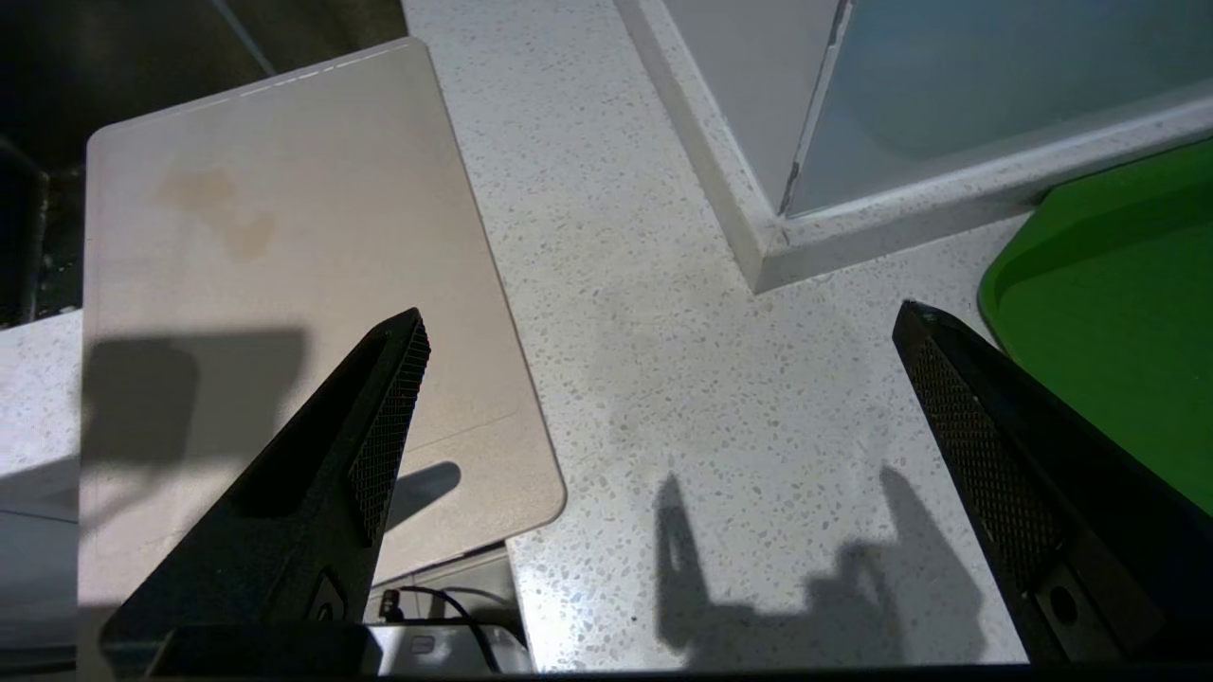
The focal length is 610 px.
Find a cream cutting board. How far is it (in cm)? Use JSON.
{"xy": [266, 283], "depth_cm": 38.0}
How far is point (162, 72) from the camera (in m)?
0.670
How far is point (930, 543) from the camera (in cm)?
29.3
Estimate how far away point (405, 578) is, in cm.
30.3
